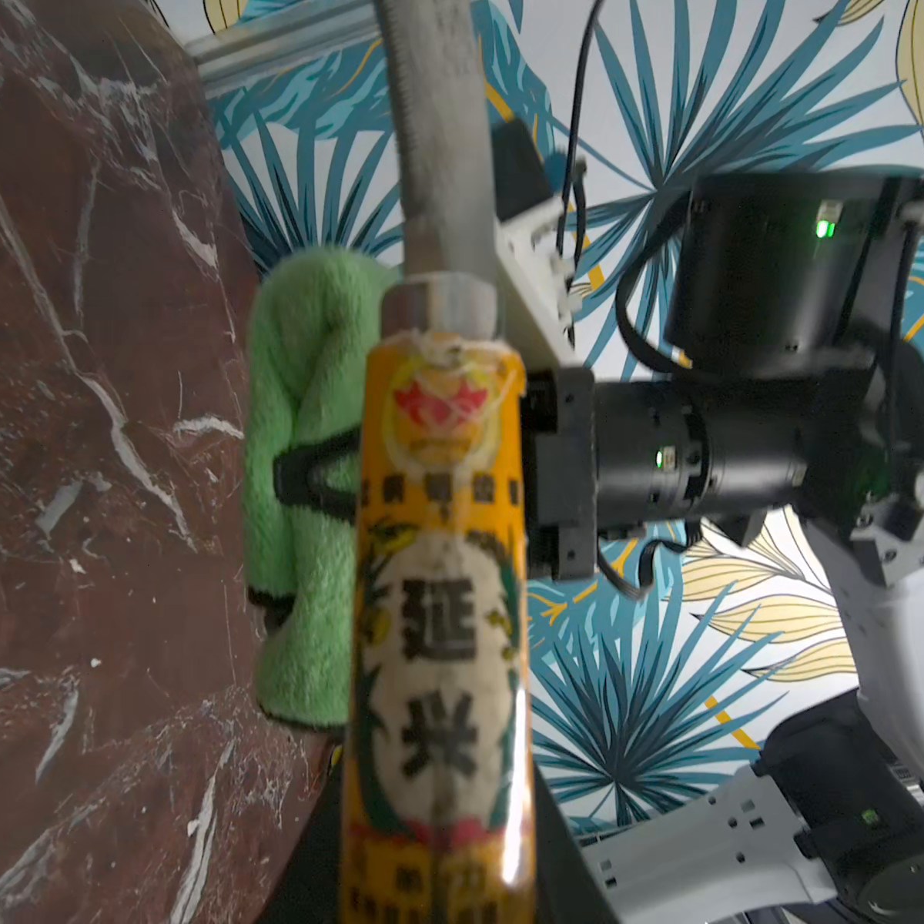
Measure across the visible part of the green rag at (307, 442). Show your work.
Actual size ≈ 14.1 cm
Edges: (276, 718), (329, 248)
Size in pixels = √((329 − 276)² + (718 − 248)²) = 473 px
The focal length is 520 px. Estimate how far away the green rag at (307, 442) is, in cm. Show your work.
Depth = focal length × actual size / size in pixels = 520 × 14.1 / 473 = 15.5 cm
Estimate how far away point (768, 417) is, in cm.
19.7
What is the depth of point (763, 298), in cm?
17.5
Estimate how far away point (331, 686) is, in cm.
16.7
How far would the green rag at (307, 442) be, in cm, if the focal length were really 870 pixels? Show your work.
Depth = focal length × actual size / size in pixels = 870 × 14.1 / 473 = 25.9 cm
